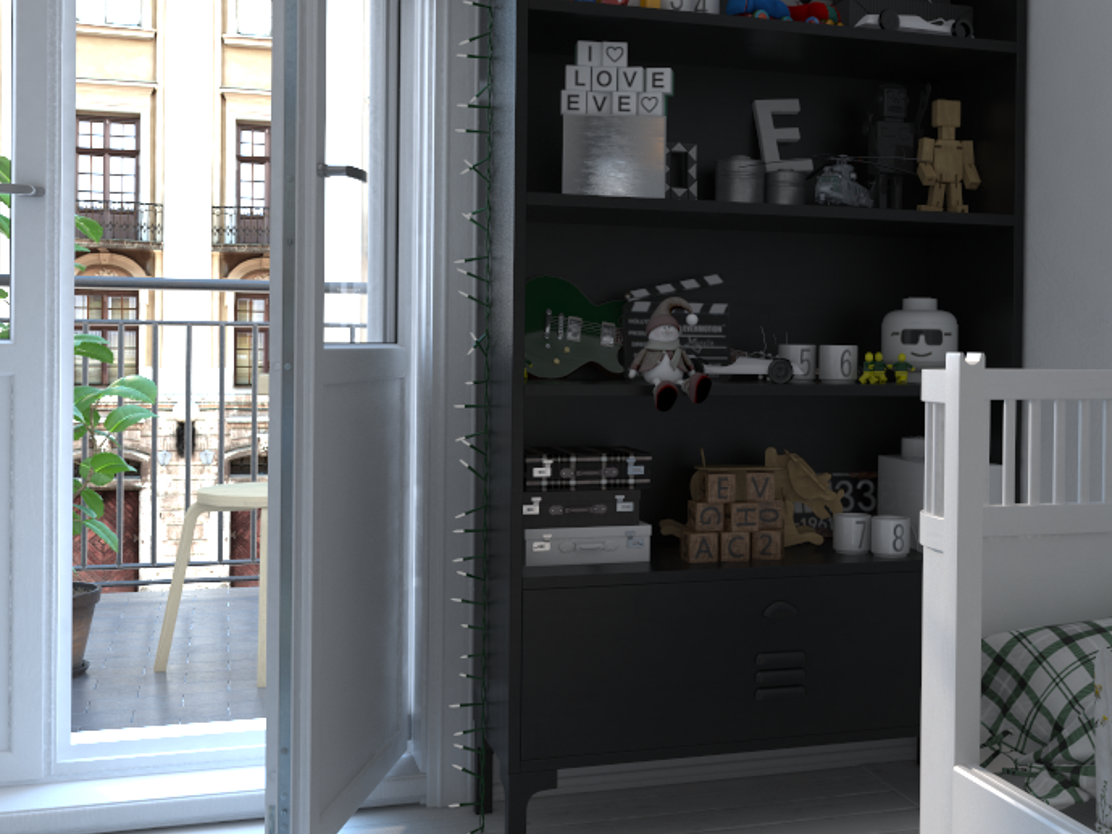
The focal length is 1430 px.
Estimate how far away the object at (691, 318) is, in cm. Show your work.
Edge pixels: (620, 321), (729, 321)
True size ≈ 19.7 cm
Apparent size = 729 - 620 = 109 px
Depth = focal length · true size / apparent size = 1430 · 19.7 / 109 = 258.4 cm
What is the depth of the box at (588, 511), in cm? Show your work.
Edge pixels: (522, 511), (639, 507)
True size ≈ 20.0 cm
Apparent size = √((639 - 522)² + (511 - 507)²) = 117 px
Depth = focal length · true size / apparent size = 1430 · 20.0 / 117 = 244.4 cm
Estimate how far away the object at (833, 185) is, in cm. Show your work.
Edge pixels: (766, 175), (919, 182)
True size ≈ 27.5 cm
Apparent size = √((919 - 766)² + (182 - 175)²) = 153 px
Depth = focal length · true size / apparent size = 1430 · 27.5 / 153 = 257.0 cm
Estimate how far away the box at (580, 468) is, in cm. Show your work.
Edge pixels: (524, 472), (651, 468)
True size ≈ 21.8 cm
Apparent size = √((651 - 524)² + (472 - 468)²) = 127 px
Depth = focal length · true size / apparent size = 1430 · 21.8 / 127 = 245.5 cm
